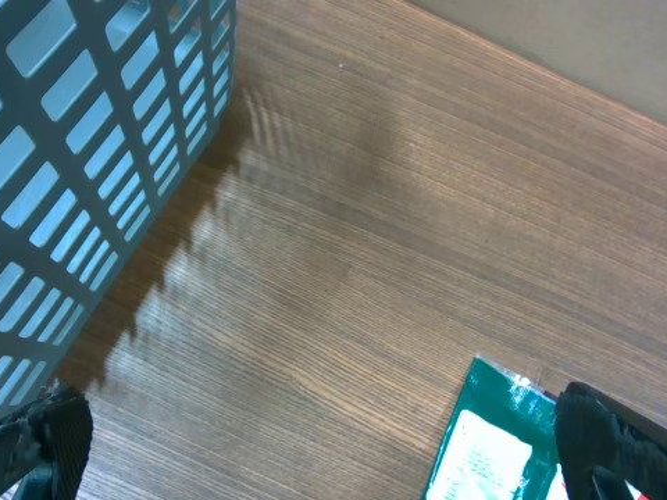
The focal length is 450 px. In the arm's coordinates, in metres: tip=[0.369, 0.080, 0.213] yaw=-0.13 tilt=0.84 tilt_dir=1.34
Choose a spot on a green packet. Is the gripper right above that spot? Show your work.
Green packet: pixel (496, 463)
Where the gripper would land: (287, 422)
Gap right in the image ≈ 0.141 m
Gap up in the image ≈ -0.026 m
Image right, in the arm's axes = (cos(yaw), sin(yaw)) = (cos(-0.13), sin(-0.13)) = (0.992, -0.130)
Image up, in the arm's axes = (-sin(yaw), cos(yaw)) = (0.130, 0.992)
Move = gap right · image right + gap up · image up = 0.141 · (0.992, -0.130) + (-0.026) · (0.130, 0.992) = (0.136, -0.044) m
Goal = tip + move = (0.369, 0.080) + (0.136, -0.044) = (0.505, 0.036) m
Length of the move = √(0.136² + (-0.044)²) = 0.143 m
Lined up (within 0.02 m)? 0.143 ≥ 0.02, so no
